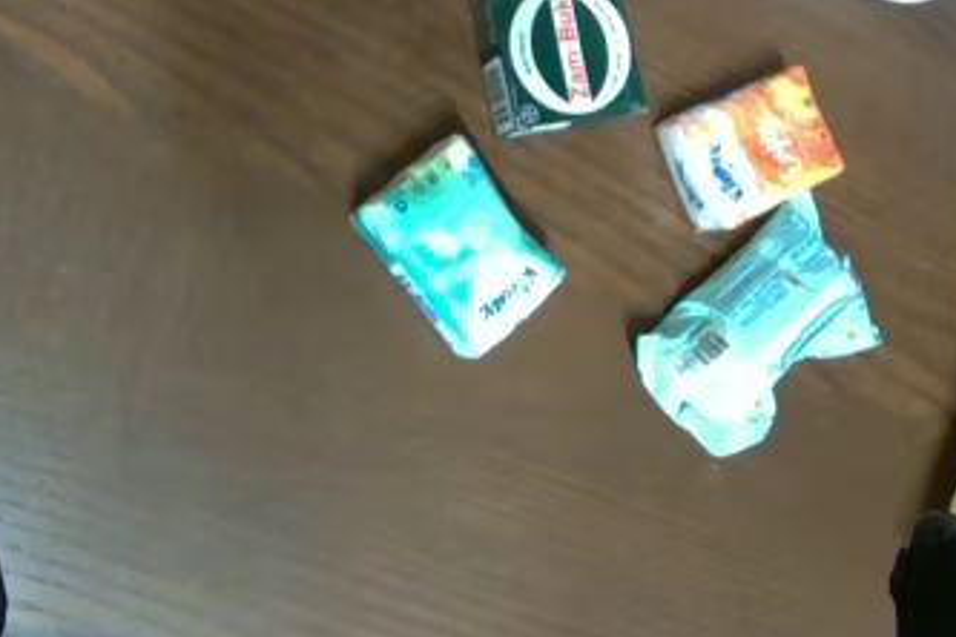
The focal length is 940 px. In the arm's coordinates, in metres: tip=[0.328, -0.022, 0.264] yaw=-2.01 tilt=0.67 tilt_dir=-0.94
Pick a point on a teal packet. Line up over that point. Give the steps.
Teal packet: at (443, 233)
Going straight down, the gripper lands at: (173, 407)
Offset right in the picture ≈ 0.092 m
Offset up in the picture ≈ 0.067 m
Picture right, in the arm's axes = (cos(yaw), sin(yaw)) = (cos(-2.01), sin(-2.01)) = (-0.425, -0.905)
Picture up, in the arm's axes = (-sin(yaw), cos(yaw)) = (0.905, -0.425)
Move = offset right × picture right + offset up × picture up = 0.092 × (-0.425, -0.905) + 0.067 × (0.905, -0.425) = (0.022, -0.112) m
Target = tip + move = (0.328, -0.022) + (0.022, -0.112) = (0.350, -0.134) m
Distance to move = √(0.022² + (-0.112)²) = 0.114 m
Lined up before moving (within 0.02 m)? 0.114 ≥ 0.02, so no
